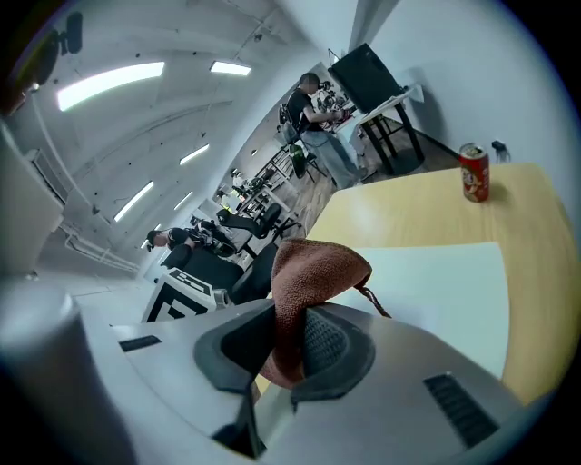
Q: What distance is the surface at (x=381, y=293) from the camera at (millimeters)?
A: 137 mm
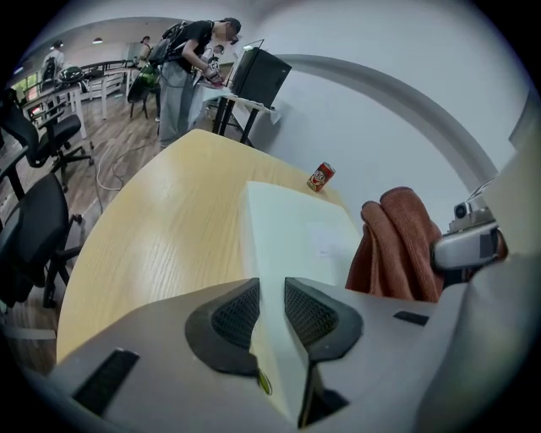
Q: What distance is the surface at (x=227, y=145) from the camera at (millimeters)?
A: 334 mm
